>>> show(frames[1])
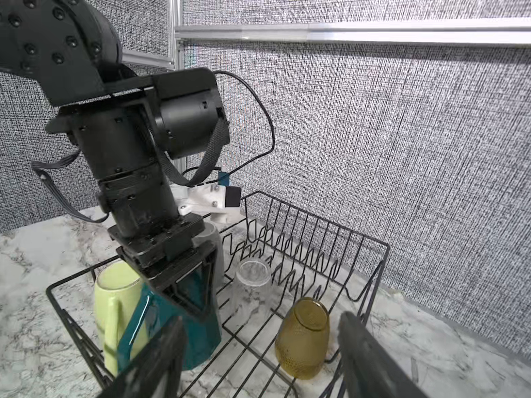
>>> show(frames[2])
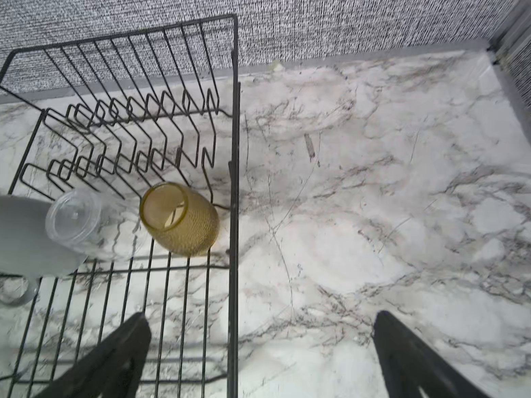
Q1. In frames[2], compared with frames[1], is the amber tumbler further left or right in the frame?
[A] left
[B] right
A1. A

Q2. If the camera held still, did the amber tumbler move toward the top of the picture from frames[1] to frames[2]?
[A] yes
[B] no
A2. A

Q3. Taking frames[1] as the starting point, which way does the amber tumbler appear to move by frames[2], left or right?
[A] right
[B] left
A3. B

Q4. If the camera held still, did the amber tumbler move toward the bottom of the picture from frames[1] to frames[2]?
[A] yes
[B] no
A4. B

